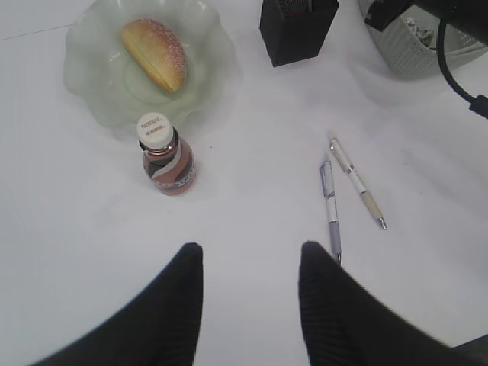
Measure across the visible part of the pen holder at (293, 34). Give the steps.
Physical size ≈ 9.7 cm
Endpoints: (261, 33), (326, 33)
Size in pixels = 326 − 261 = 65 px
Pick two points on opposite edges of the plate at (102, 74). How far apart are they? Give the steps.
Physical size ≈ 23.1 cm
Endpoints: (65, 63), (236, 63)
Size in pixels = 236 − 65 = 171 px
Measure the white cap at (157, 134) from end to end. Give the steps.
Physical size ≈ 3.3 cm
Endpoints: (144, 116), (165, 146)
Size in pixels = √((165 − 144)² + (146 − 116)²) = 37 px
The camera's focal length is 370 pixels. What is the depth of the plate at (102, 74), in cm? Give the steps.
Distance from the camera = focal length × physical size / size in pixels = 370 × 23.1 / 171 = 50.0 cm
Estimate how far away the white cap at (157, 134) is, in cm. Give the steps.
Distance from the camera = focal length × physical size / size in pixels = 370 × 3.3 / 37 = 33.0 cm
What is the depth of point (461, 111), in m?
0.555
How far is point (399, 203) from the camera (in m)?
0.509
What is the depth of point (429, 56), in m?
0.482
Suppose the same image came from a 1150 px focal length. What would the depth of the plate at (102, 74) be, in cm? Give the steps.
Distance from the camera = focal length × physical size / size in pixels = 1150 × 23.1 / 171 = 155.4 cm
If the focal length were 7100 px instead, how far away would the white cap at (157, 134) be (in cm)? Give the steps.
Distance from the camera = focal length × physical size / size in pixels = 7100 × 3.3 / 37 = 633.2 cm
